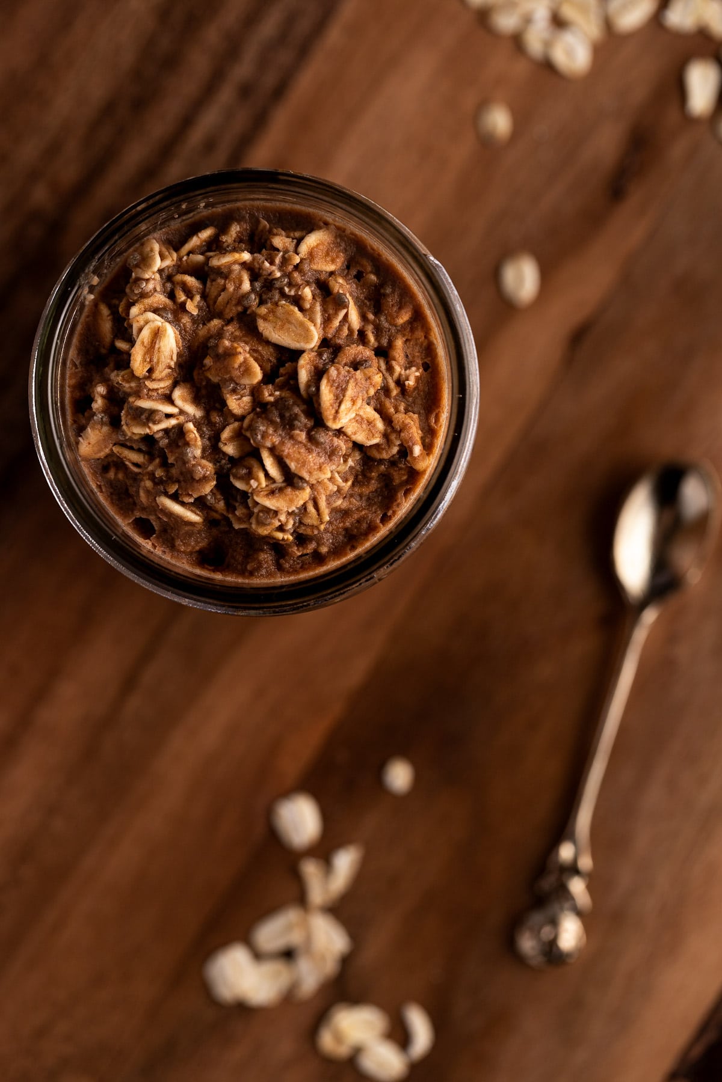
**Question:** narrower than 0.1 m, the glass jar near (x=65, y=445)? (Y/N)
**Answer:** Y

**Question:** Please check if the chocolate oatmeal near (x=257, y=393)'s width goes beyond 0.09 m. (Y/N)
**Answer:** N

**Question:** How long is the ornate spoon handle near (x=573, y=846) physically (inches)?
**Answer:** 3.3

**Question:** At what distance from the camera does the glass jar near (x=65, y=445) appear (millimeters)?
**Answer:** 268

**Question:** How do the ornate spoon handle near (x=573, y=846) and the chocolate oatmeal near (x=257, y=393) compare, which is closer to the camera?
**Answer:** chocolate oatmeal

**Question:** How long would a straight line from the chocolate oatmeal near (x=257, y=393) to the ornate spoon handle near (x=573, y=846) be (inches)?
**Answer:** 5.5

